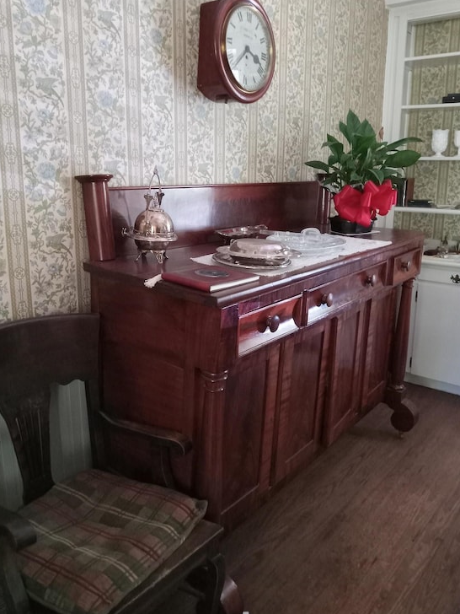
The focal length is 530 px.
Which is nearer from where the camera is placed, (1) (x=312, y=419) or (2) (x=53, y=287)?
(2) (x=53, y=287)

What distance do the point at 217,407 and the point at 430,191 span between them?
2.39m

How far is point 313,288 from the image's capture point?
5.04 ft

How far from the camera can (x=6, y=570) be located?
3.25ft

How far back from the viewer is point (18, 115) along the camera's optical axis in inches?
51.4

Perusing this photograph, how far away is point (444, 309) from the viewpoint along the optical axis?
2825 millimetres

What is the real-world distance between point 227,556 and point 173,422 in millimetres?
615

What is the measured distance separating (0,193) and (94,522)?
81 centimetres

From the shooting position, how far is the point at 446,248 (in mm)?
2965

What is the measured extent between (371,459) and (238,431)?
1.06m

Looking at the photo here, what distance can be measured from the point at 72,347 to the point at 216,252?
49 cm

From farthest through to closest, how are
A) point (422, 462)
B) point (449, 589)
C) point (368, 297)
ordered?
point (422, 462) → point (368, 297) → point (449, 589)

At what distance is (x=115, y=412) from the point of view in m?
1.53

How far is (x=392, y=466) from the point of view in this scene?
2.22 m

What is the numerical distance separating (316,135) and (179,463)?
1673 millimetres

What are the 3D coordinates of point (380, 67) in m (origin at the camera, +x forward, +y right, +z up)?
(2.89, 0.83, 1.32)

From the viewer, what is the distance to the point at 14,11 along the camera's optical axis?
1.26m

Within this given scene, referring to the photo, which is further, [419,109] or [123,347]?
[419,109]

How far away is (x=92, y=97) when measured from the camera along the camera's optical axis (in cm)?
146

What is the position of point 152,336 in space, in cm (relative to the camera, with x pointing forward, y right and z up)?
(137, -20, -7)

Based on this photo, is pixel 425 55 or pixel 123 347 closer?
pixel 123 347

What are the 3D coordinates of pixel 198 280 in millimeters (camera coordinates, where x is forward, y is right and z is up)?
(1239, -73, 62)

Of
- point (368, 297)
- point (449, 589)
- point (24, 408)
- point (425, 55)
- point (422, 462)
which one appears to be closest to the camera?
point (24, 408)
